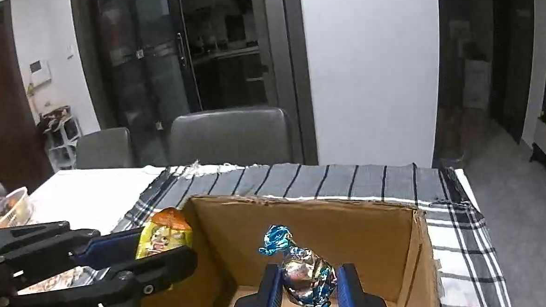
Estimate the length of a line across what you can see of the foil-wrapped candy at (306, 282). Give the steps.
Real span: about 2.3 cm
Edges: (287, 294), (333, 268)
Apparent span = sqrt((333 - 287)^2 + (294 - 268)^2) = 53 px
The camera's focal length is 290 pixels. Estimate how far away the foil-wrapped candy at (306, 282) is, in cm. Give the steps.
Depth = focal length * real span / apparent span = 290 * 2.3 / 53 = 12.6 cm
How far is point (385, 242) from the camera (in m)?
0.27
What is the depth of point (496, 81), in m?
2.51
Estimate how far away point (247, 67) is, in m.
3.08
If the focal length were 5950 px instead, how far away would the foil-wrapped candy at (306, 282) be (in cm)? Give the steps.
Depth = focal length * real span / apparent span = 5950 * 2.3 / 53 = 258.2 cm
